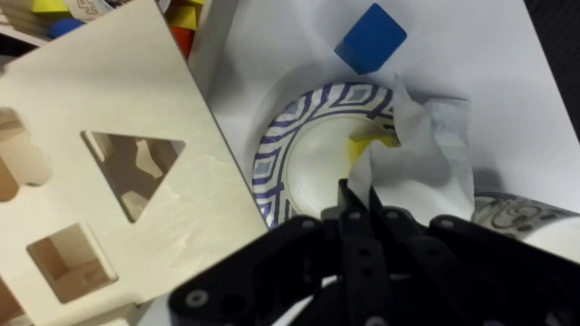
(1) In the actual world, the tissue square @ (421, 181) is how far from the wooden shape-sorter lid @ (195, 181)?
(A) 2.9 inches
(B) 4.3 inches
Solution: (B) 4.3 inches
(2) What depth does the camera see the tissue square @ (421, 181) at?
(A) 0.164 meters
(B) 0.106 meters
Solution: (A) 0.164 meters
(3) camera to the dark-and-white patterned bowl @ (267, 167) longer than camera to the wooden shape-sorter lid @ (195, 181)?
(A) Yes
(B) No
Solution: (A) Yes
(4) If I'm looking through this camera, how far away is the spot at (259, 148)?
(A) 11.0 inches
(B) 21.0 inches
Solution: (A) 11.0 inches
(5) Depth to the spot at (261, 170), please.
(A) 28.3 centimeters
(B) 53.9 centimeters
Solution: (A) 28.3 centimeters
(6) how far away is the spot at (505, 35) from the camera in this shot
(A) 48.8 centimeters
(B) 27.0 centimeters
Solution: (B) 27.0 centimeters
